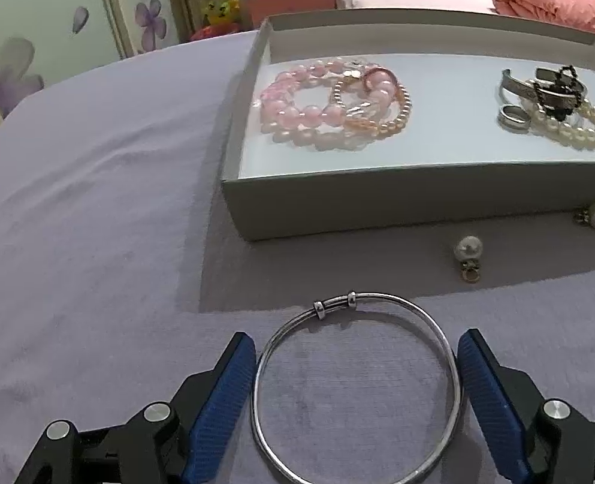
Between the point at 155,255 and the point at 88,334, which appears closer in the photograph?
the point at 88,334

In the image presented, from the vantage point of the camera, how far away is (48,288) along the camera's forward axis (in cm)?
15.4

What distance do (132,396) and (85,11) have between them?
4.366 ft

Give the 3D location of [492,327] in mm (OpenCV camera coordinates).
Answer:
(68, 31, 115)

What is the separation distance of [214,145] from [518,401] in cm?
18.9

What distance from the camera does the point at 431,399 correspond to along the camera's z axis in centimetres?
10.4

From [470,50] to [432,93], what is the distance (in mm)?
90

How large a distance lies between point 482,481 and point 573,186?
12.3 cm

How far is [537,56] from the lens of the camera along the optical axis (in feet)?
0.801

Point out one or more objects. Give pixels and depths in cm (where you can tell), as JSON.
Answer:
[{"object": "grey tray", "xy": [479, 208], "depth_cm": 13.6}, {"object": "purple cloth", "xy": [89, 244], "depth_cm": 16.8}, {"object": "silver bangle", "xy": [359, 397]}]

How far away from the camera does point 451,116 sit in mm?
194

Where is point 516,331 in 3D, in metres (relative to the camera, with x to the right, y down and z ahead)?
(0.076, 0.032, 0.112)

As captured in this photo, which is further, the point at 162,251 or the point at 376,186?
the point at 162,251

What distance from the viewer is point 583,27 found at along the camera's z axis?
738mm

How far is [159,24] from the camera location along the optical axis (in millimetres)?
1464

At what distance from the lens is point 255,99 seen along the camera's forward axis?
0.210 m

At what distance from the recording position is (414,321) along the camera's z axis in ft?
0.400

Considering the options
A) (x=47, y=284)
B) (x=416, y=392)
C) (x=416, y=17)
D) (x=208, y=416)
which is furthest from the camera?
(x=416, y=17)
